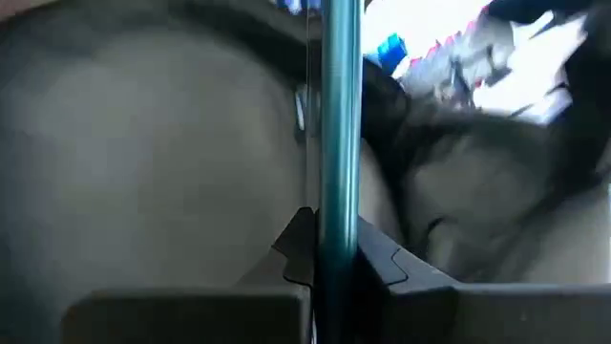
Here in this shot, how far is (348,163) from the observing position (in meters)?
0.07

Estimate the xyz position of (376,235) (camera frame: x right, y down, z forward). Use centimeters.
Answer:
(1.9, 1.6, 8.2)

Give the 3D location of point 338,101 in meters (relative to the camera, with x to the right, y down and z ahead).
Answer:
(0.008, -0.016, 0.071)

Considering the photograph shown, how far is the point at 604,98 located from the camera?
17.6 cm

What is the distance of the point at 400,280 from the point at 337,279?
19 millimetres

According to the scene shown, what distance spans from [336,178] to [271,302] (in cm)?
4.3

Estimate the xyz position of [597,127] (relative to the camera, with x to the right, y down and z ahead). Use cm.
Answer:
(17.6, -2.7, 18.5)

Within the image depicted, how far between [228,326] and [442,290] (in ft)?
0.09

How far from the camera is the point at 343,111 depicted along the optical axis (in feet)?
0.23

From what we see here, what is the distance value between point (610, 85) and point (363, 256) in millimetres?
197

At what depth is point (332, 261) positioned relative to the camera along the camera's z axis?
0.248 feet

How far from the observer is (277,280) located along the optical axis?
0.06 meters

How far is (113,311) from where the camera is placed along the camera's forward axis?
3.4cm

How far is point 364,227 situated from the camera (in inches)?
3.41

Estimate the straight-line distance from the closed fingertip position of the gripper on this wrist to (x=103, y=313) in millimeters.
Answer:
82

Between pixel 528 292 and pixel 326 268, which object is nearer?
pixel 528 292

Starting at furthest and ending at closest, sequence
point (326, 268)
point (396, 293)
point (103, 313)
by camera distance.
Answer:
1. point (326, 268)
2. point (396, 293)
3. point (103, 313)

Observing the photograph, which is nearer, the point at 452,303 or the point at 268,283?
the point at 452,303

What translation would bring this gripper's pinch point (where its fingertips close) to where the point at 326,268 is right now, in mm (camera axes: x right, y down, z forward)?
(-5, 5, -33)

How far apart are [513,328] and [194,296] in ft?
0.12

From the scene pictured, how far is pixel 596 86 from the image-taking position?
0.577 feet

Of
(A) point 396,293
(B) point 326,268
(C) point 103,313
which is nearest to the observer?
(C) point 103,313

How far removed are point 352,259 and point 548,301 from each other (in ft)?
0.14

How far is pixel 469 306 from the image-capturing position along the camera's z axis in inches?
1.34
